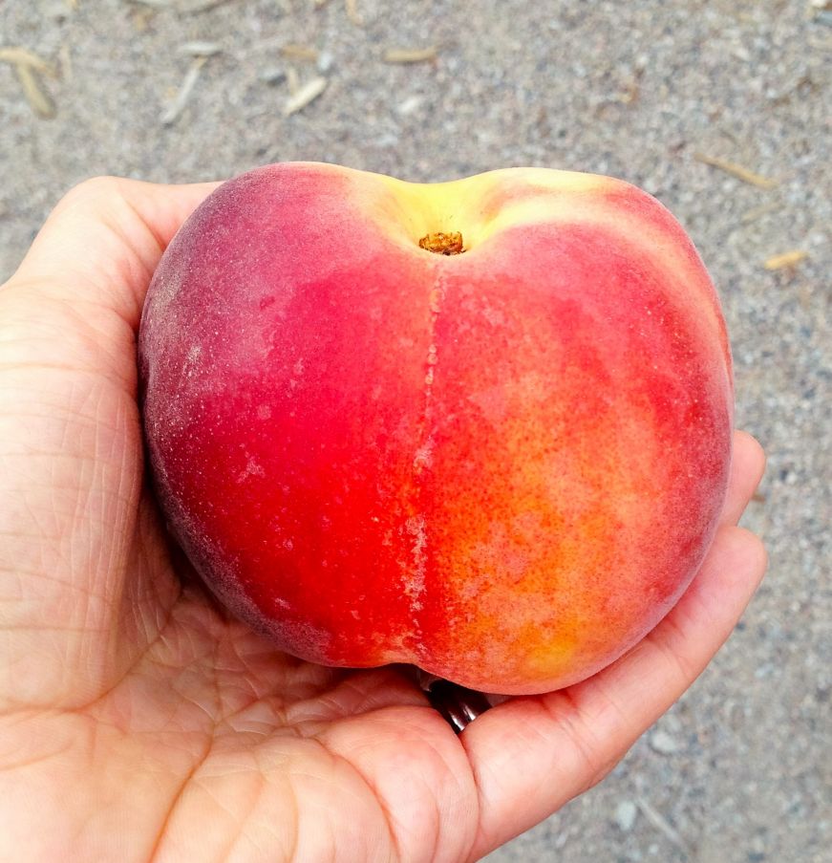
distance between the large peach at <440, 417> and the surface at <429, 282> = 2.1 cm
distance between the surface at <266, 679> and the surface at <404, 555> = 5.6 cm
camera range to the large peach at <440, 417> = 21.9 cm
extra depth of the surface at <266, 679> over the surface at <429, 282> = 4.5 cm
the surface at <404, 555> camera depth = 22.5 cm
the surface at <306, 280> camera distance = 22.4 cm
